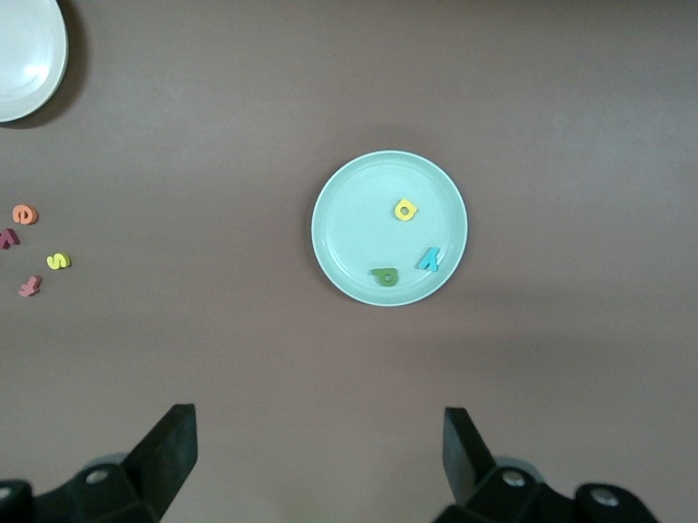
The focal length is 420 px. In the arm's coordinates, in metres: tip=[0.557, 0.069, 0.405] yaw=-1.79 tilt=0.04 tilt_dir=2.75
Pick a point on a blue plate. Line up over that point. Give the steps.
Blue plate: pixel (369, 234)
Spot straight below the gripper: (342, 262)
Offset right in the image ~ 0.036 m
Offset up in the image ~ 0.036 m
Image right, in the arm's axes = (cos(yaw), sin(yaw)) = (cos(-1.79), sin(-1.79)) = (-0.217, -0.976)
Image up, in the arm's axes = (-sin(yaw), cos(yaw)) = (0.976, -0.217)
Move = offset right * image right + offset up * image up = 0.036 * (-0.217, -0.976) + 0.036 * (0.976, -0.217) = (0.027, -0.043) m
Goal = tip + move = (0.557, 0.069) + (0.027, -0.043) = (0.584, 0.026) m
Length of the move = sqrt(0.027**2 + (-0.043)**2) = 0.051 m
Lined up before the move (within 0.02 m)? 0.051 >= 0.02, so no
